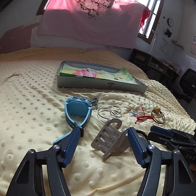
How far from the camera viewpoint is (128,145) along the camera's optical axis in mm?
133

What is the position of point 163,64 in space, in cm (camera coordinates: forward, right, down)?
(111.3, 99.8, -54.0)

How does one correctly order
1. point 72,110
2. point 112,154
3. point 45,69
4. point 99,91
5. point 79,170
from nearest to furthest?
point 79,170 → point 112,154 → point 72,110 → point 99,91 → point 45,69

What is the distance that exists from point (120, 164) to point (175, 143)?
3.95 inches

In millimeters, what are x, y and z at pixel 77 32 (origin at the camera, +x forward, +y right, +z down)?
(921, -266, -811)

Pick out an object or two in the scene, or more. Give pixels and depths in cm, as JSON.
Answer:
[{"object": "yellow dotted bed blanket", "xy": [30, 105], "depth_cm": 16.8}]

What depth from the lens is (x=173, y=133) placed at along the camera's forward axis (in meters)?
0.146

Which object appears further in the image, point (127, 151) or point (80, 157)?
point (127, 151)

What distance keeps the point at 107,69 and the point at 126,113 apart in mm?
368

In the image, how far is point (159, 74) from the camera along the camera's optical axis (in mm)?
1450

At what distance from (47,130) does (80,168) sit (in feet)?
0.287

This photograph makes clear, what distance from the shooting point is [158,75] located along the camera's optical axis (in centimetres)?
149.9

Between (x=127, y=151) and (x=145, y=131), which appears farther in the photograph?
(x=145, y=131)

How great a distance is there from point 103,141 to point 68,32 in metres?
1.217

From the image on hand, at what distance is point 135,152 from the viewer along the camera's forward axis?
7.7cm

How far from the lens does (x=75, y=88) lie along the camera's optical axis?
0.268 m

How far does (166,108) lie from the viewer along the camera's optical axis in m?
0.340

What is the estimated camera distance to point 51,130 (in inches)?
5.51
